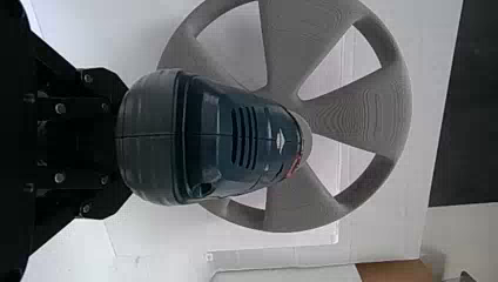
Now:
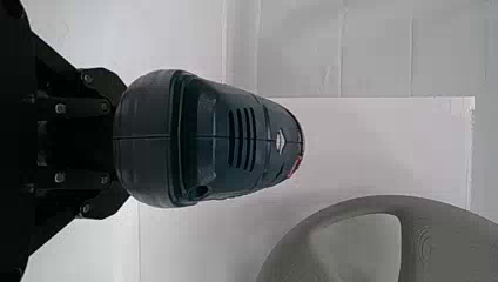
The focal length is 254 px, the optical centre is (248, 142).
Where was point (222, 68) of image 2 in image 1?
out of view
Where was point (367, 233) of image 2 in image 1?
[259, 46]
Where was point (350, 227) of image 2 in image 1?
[245, 42]
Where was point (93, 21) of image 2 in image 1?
out of view
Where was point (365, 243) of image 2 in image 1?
[259, 56]
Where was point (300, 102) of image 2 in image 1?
out of view
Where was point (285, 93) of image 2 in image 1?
out of view
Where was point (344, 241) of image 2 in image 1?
[241, 56]
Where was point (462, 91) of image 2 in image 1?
out of view
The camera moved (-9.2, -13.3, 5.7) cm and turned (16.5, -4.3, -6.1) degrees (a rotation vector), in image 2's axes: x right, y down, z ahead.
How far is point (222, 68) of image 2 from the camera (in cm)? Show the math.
In image 1: out of view, so can't triangulate
Depth ≈ 86.6 cm
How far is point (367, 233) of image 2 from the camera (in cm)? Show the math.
In image 1: (259, 46)
Lens distortion: small
Without the rotation = (259, 46) rotated by (-16.5, 4.3, 6.1) degrees = (283, 125)
Parallax in y = 125 - 233 = -108 px
Pixels from centre = 125 - 142 = -17 px
Depth = (focal length · move down - pixels from centre · move ahead) / parallax = (254 · (-13.3) - (-17) · 5.7) / (-108) = (-3378.2 - (-96.9)) / (-108) = -3281.3 / (-108) = 30.4 cm
